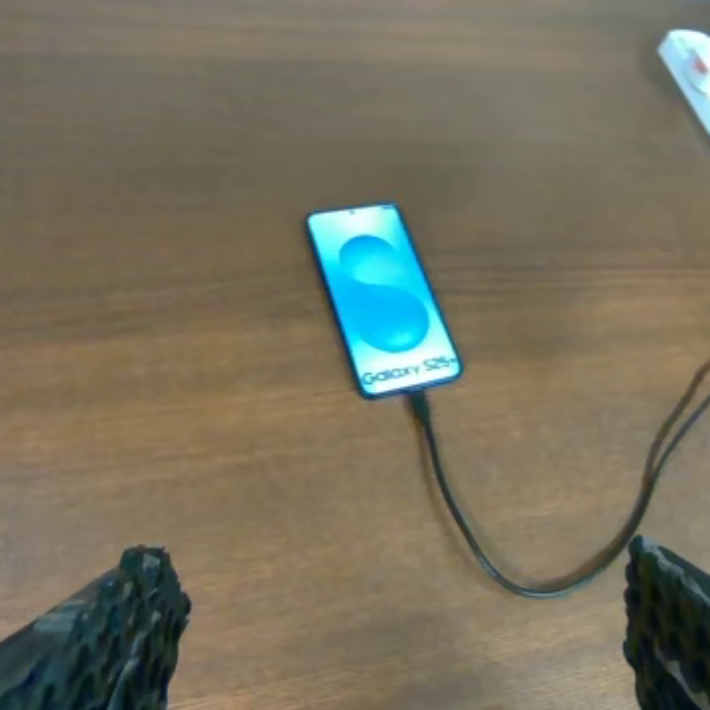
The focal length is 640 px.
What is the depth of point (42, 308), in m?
0.409
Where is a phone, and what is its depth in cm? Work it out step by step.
Location: (401, 352)
Edge pixels: (333, 312), (427, 282)
Size in the image = √((427 − 333)² + (312 − 282)²) = 99 px
Actual size ≈ 7.5 cm
Depth = focal length × actual size / size in the image = 640 × 7.5 / 99 = 48.5 cm
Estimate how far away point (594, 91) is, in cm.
66.2
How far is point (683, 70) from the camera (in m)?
0.695
